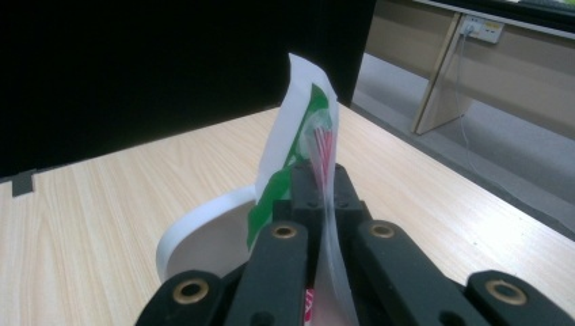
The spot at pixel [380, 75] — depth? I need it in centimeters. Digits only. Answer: 240.3
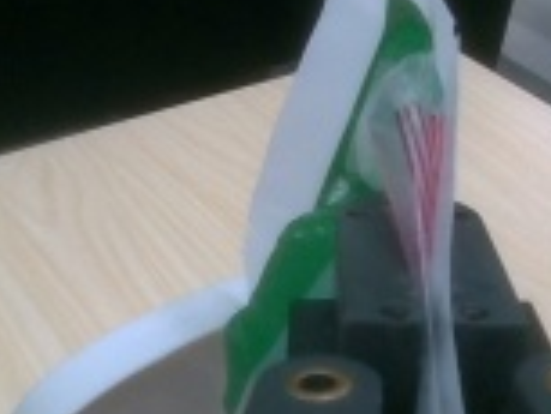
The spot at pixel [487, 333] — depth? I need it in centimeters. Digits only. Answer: 7.8
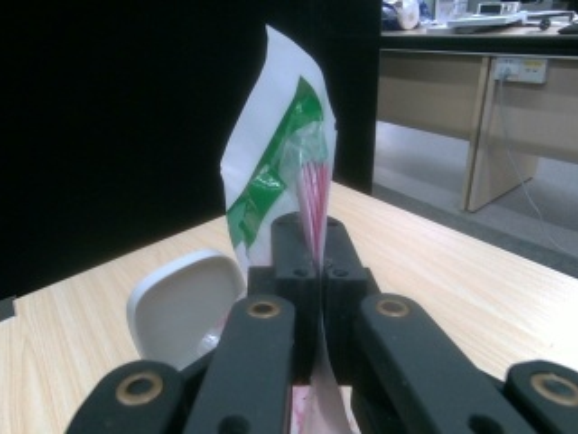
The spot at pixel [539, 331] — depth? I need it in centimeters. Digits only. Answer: 39.7
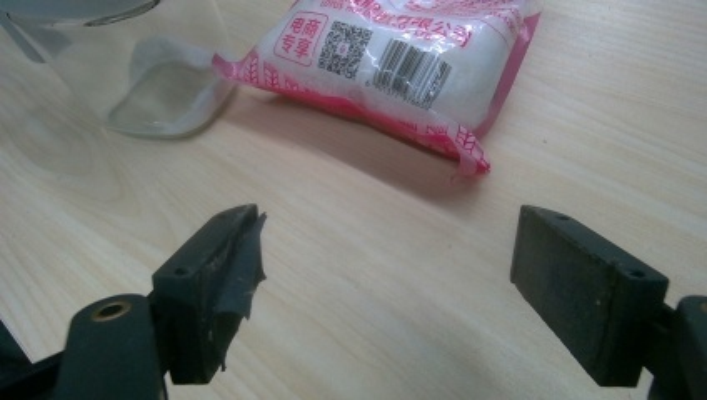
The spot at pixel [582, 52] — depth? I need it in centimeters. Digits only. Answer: 21.5
